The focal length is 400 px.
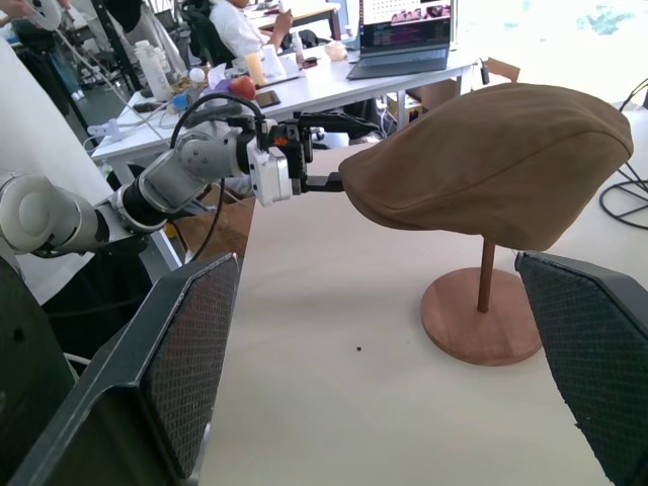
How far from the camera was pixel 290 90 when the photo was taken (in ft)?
4.499

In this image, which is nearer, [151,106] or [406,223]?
[406,223]

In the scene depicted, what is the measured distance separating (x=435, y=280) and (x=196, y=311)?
46.4 centimetres

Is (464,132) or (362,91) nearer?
(464,132)

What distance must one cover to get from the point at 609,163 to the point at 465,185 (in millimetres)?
96

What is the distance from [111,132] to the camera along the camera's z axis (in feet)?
4.149

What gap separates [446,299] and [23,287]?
1.386ft

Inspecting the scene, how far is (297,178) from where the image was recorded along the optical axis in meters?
0.435

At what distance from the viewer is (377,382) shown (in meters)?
0.420

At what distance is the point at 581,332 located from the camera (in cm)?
7.8

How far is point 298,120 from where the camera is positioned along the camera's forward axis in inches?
16.77

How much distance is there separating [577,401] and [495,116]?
10.44 inches

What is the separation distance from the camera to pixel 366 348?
45.6 cm

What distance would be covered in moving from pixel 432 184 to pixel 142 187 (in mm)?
324

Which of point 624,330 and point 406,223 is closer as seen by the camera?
point 624,330

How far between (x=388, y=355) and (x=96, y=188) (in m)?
0.675

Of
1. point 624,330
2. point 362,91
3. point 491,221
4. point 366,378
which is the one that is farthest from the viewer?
point 362,91

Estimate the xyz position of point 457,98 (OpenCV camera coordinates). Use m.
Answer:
(0.117, -0.122, 0.337)

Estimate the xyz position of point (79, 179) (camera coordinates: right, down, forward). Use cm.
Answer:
(-46.8, -12.3, 77.4)

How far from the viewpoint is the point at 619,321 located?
0.068 m

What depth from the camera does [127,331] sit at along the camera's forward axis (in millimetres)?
65

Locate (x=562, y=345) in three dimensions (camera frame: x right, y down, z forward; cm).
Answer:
(5.3, 2.2, 8.6)

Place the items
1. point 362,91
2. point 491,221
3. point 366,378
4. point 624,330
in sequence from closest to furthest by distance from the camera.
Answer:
1. point 624,330
2. point 491,221
3. point 366,378
4. point 362,91
